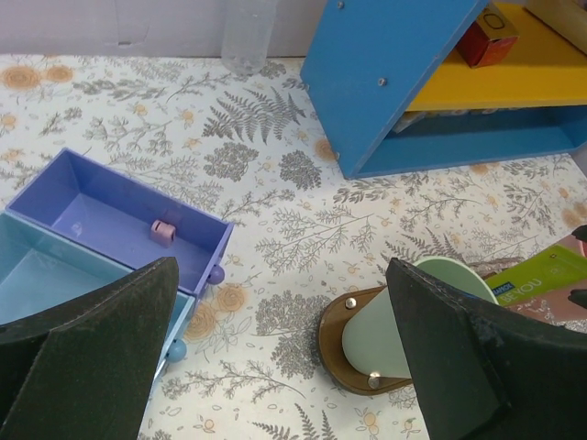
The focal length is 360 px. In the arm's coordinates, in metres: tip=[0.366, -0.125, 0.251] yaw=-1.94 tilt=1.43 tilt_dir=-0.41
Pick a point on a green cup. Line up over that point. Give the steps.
Green cup: at (371, 341)
Where the gripper would land: (214, 362)
Offset right in the image: about 0.115 m
Offset up in the image: about 0.008 m
Image right, in the arm's axes = (cos(yaw), sin(yaw)) = (cos(-1.94), sin(-1.94)) = (-0.361, -0.933)
Image up, in the arm's axes = (-sin(yaw), cos(yaw)) = (0.933, -0.361)
Move = offset right * image right + offset up * image up = 0.115 * (-0.361, -0.933) + 0.008 * (0.933, -0.361) = (-0.034, -0.110) m
Goal = tip + move = (0.366, -0.125) + (-0.034, -0.110) = (0.332, -0.235) m
Length of the move = sqrt((-0.034)^2 + (-0.110)^2) = 0.115 m
Lined up before the move (within 0.02 m)? 0.115 >= 0.02, so no
